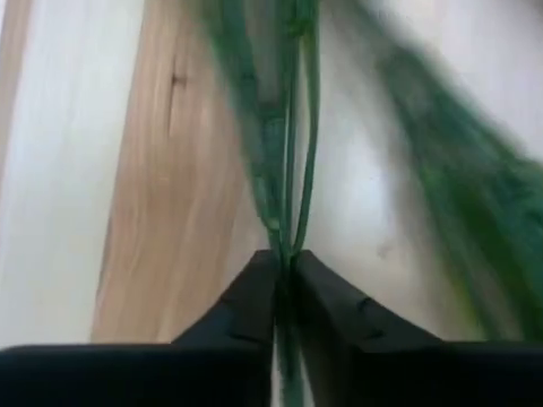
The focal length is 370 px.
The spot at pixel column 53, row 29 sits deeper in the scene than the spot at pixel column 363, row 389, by 5.0 cm.
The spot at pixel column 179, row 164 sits 9.8 cm from the camera.
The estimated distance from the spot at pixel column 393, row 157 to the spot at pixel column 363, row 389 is 5.9 cm.
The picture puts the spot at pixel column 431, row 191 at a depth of 9.3 cm.
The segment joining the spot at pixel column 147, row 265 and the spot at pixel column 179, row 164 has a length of 3.0 cm.
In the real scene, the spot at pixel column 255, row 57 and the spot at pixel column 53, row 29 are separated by 6.1 cm, point to point.
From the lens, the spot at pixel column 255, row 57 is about 9.3 cm away.
